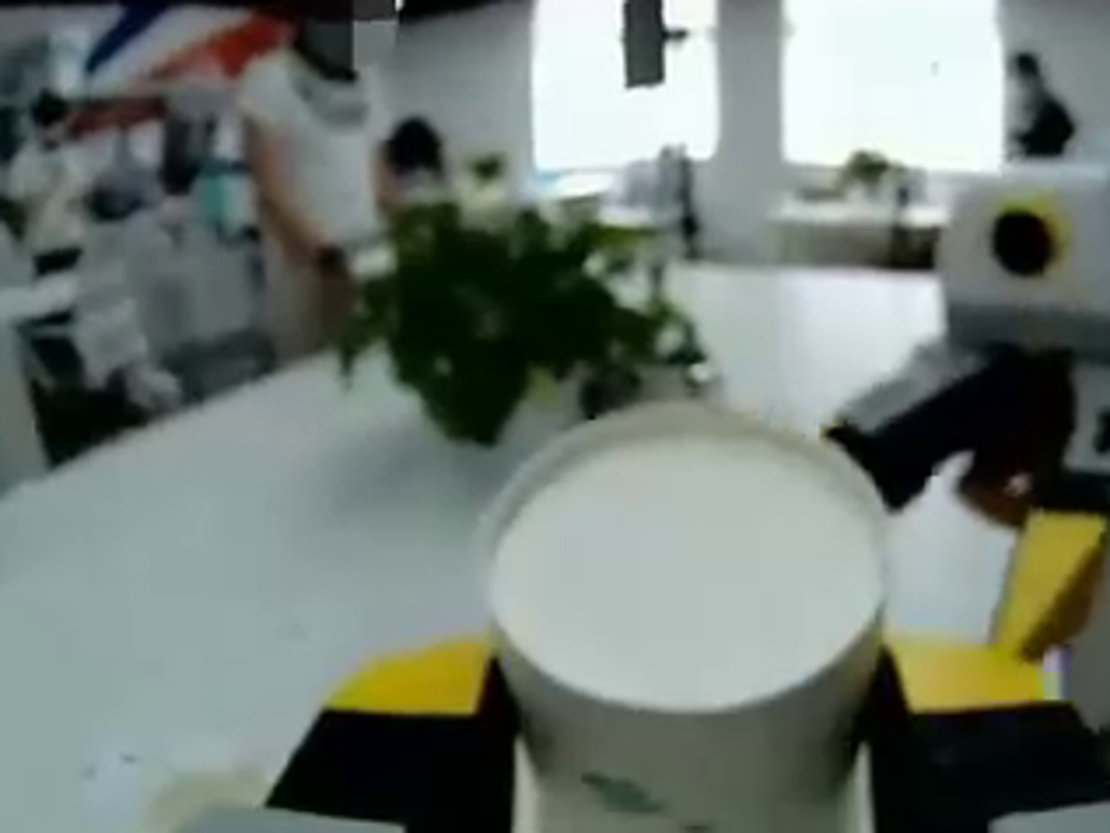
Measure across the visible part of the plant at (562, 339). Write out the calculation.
True size ≈ 38.0 cm
Edges: (359, 294), (687, 367)
Apparent size = sqrt((687 - 359)^2 + (367 - 294)^2) = 336 px
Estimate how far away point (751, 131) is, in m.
5.679
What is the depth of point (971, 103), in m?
5.036
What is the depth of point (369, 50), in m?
1.442
